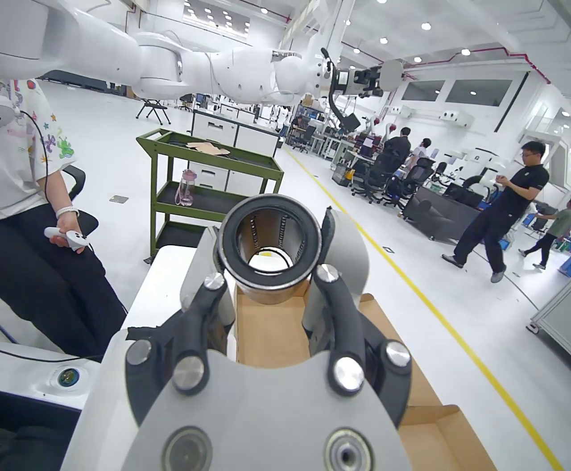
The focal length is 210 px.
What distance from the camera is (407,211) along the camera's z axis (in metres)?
3.462

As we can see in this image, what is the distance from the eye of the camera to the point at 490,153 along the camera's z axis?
2.807 m

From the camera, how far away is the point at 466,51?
384.3 centimetres

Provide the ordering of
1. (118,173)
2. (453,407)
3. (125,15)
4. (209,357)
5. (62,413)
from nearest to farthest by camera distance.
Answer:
(209,357), (453,407), (62,413), (118,173), (125,15)

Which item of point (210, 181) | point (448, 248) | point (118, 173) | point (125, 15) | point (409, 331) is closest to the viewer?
point (409, 331)

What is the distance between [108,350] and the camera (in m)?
0.315

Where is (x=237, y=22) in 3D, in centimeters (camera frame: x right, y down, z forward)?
(-96.8, -514.3, 505.2)

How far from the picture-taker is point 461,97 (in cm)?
448.4

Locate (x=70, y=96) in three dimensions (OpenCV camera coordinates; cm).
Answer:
(-429.6, -275.8, 415.0)

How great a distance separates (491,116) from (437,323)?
16.351 ft

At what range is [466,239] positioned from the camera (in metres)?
2.368

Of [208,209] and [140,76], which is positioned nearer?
[140,76]

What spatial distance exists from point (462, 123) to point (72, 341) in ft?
21.550

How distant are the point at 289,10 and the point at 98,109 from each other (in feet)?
16.224

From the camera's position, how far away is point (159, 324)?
464 millimetres

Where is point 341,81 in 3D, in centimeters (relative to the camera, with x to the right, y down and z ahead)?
(14.8, -33.4, 47.0)

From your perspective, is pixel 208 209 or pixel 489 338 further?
pixel 489 338

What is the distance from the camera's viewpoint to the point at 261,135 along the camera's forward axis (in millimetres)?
1725

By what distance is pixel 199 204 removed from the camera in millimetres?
1286

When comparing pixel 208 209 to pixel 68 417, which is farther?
pixel 208 209

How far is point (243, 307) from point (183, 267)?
0.220m

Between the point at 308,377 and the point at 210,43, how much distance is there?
7245mm

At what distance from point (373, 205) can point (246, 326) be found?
366.8 cm
